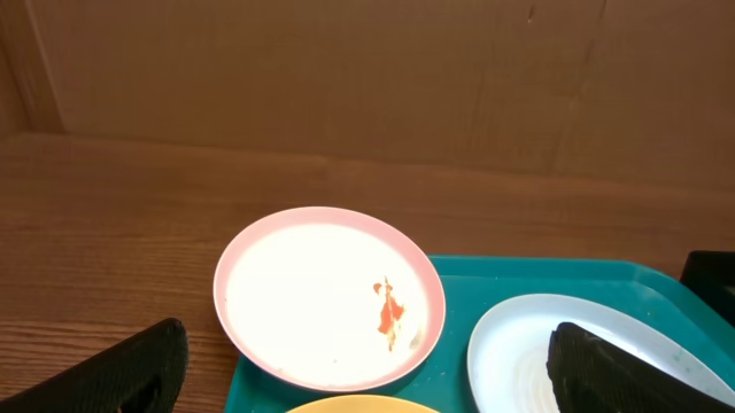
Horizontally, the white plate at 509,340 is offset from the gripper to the right.
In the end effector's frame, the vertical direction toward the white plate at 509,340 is down.
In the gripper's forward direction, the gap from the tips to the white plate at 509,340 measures 15 cm.
